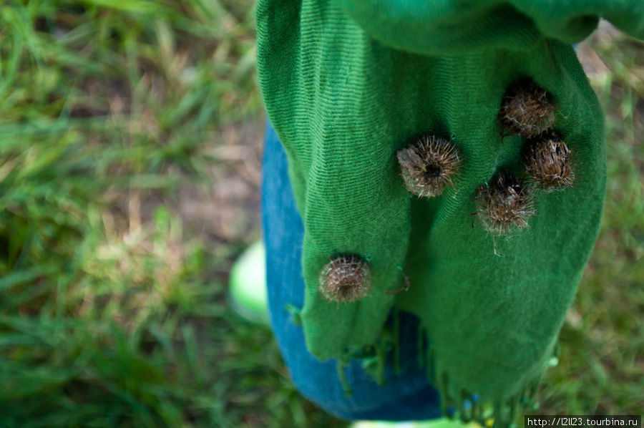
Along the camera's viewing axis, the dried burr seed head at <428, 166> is 34 cm out.
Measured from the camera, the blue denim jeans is 47 cm away.
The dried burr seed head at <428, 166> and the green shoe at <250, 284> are 35 cm apart.
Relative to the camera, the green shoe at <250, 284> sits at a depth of 67 cm.
